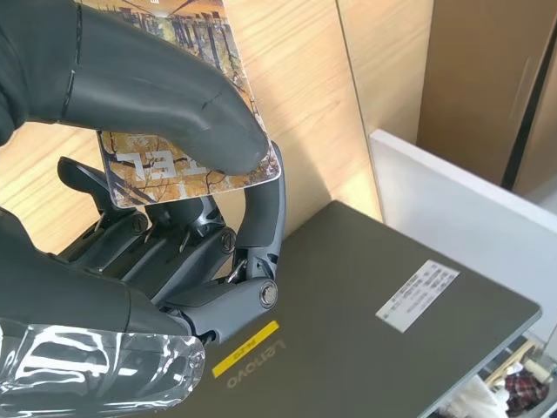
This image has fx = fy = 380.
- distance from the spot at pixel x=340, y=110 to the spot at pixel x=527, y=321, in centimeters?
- 18.6 centimeters
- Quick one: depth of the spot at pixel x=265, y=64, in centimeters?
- 23.9 centimeters
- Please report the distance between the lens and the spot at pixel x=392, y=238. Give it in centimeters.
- 29.1 centimeters
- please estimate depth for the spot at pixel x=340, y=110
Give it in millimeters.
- 301 millimeters
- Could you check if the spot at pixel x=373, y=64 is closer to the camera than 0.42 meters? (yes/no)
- Yes
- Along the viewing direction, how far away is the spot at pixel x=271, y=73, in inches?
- 9.7 inches
